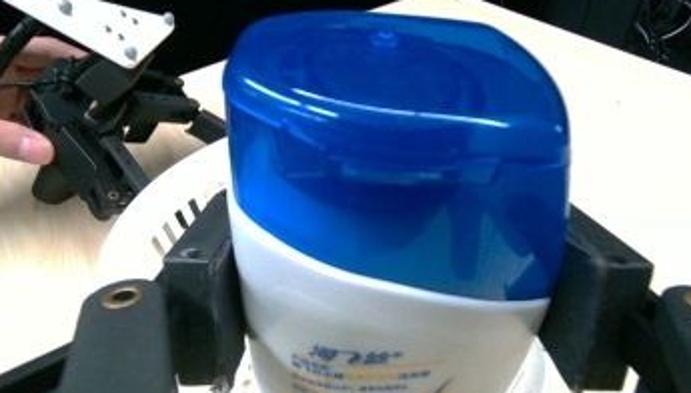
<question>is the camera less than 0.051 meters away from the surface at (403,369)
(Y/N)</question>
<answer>N</answer>
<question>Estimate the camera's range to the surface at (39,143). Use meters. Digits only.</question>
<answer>0.244</answer>
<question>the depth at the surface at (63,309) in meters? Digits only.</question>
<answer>0.263</answer>
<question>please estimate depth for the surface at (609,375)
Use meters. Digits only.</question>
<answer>0.074</answer>
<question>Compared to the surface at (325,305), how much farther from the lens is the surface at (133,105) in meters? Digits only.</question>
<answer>0.223</answer>
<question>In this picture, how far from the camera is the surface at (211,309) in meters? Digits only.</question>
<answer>0.071</answer>
